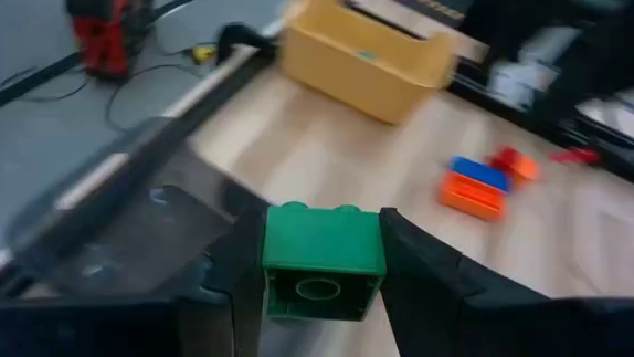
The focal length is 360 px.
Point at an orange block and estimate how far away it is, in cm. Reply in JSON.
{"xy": [467, 195], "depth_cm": 38.1}
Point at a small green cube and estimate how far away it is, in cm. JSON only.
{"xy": [323, 245], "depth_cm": 9.3}
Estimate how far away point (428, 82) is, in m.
0.434
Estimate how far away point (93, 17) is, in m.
1.276
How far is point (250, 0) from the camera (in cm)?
210.7
